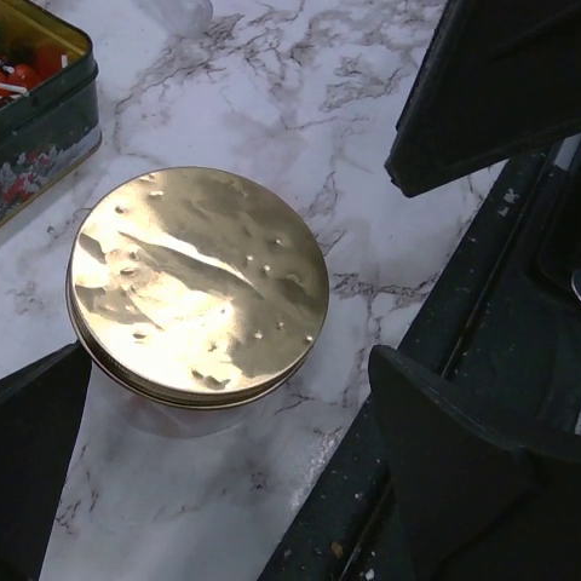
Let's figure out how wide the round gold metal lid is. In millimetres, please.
approximately 78 mm
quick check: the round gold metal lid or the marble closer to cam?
the round gold metal lid
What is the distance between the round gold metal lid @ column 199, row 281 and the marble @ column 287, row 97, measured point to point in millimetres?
approximately 199 mm
